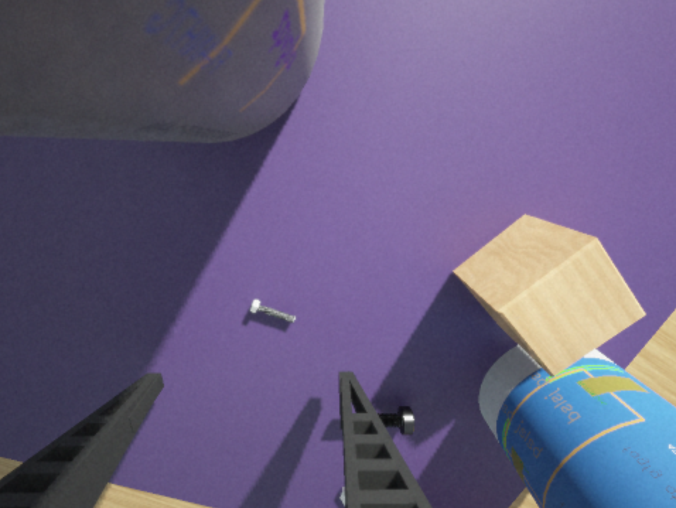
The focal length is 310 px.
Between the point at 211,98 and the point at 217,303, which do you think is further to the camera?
the point at 217,303

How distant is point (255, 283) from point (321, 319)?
31 mm

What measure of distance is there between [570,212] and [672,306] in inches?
2.73

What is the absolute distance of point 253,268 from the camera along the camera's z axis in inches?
4.74

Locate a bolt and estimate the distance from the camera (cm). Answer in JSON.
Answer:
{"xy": [272, 312], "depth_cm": 12.3}

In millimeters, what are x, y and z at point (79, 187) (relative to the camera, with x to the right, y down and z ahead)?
(-89, -23, 107)

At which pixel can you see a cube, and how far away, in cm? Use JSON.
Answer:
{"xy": [550, 290], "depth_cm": 9.3}

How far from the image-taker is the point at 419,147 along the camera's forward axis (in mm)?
110

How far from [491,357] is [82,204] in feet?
0.567

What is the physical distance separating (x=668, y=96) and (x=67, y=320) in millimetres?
235

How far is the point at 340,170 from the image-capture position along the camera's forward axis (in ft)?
0.363

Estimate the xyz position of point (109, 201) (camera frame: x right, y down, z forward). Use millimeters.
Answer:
(-80, -18, 109)

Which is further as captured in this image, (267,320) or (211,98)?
(267,320)

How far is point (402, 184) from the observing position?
114 mm

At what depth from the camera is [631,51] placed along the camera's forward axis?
0.342 ft

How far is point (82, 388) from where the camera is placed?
0.133m

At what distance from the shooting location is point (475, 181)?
0.377 ft

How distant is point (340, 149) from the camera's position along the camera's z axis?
0.108 meters
